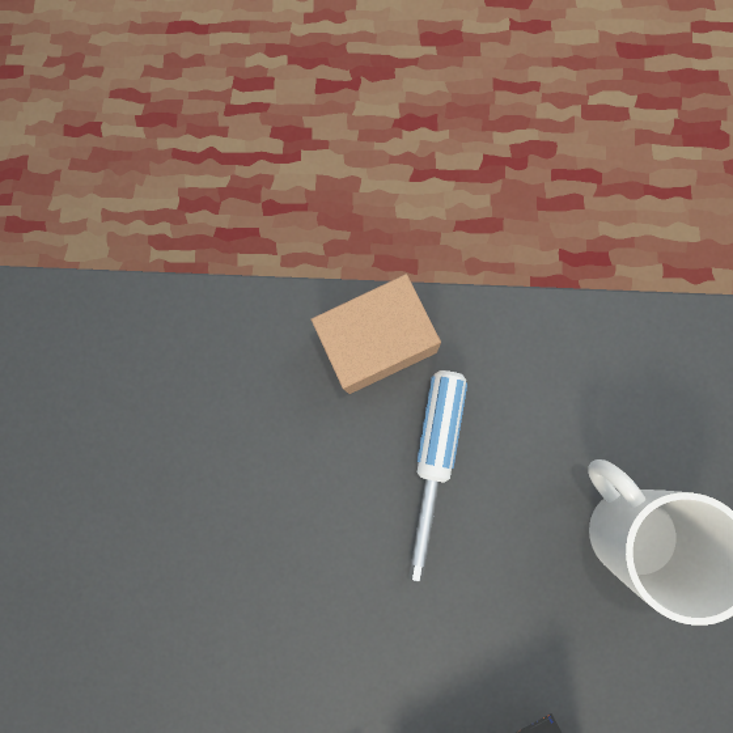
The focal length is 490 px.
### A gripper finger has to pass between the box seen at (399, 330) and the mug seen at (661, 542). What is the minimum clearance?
5 inches

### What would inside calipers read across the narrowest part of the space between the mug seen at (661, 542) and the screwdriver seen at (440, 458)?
3 inches

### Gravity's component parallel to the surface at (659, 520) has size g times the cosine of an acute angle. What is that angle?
90°

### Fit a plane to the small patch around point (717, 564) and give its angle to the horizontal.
86°

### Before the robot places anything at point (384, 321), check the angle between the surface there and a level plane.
0°

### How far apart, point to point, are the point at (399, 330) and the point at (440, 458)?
4 inches

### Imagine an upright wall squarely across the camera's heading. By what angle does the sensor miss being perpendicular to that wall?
9°

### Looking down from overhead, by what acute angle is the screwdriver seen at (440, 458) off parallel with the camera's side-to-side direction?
79°

